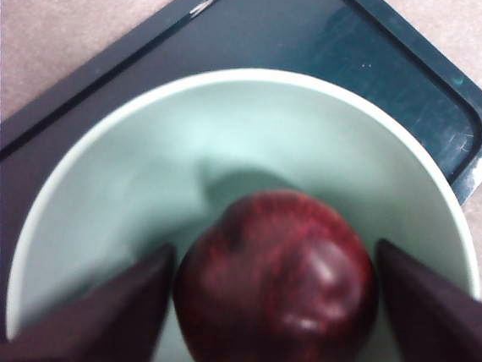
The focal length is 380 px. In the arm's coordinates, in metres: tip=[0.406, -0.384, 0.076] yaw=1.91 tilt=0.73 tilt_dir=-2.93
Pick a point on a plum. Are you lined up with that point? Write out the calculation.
Plum: pixel (275, 282)
Where the gripper would land, going straight down: (280, 251)
Error right in the image ~ -0.005 m
Error up in the image ~ -0.011 m
Image right, in the arm's axes = (cos(yaw), sin(yaw)) = (cos(1.91), sin(1.91)) = (-0.333, 0.943)
Image up, in the arm's axes = (-sin(yaw), cos(yaw)) = (-0.943, -0.333)
Move = error right * image right + error up * image up = -0.005 * (-0.333, 0.943) + (-0.011) * (-0.943, -0.333) = (0.012, -0.001) m
New position = tip + move = (0.406, -0.384) + (0.012, -0.001) = (0.418, -0.385) m
Length of the move = sqrt(0.012**2 + (-0.001)**2) = 0.012 m
Lined up (within 0.02 m)? 0.012 < 0.02, so yes
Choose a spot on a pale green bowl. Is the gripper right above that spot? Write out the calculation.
Pale green bowl: pixel (254, 125)
Where the gripper would land, going straight down: (280, 251)
Error right in the image ~ -0.008 m
Error up in the image ~ 0.045 m
Image right, in the arm's axes = (cos(yaw), sin(yaw)) = (cos(1.91), sin(1.91)) = (-0.333, 0.943)
Image up, in the arm's axes = (-sin(yaw), cos(yaw)) = (-0.943, -0.333)
Move = error right * image right + error up * image up = -0.008 * (-0.333, 0.943) + 0.045 * (-0.943, -0.333) = (-0.040, -0.023) m
New position = tip + move = (0.406, -0.384) + (-0.040, -0.023) = (0.366, -0.407) m
Length of the move = sqrt((-0.040)**2 + (-0.023)**2) = 0.046 m
Lined up (within 0.02 m)? 0.046 >= 0.02, so no
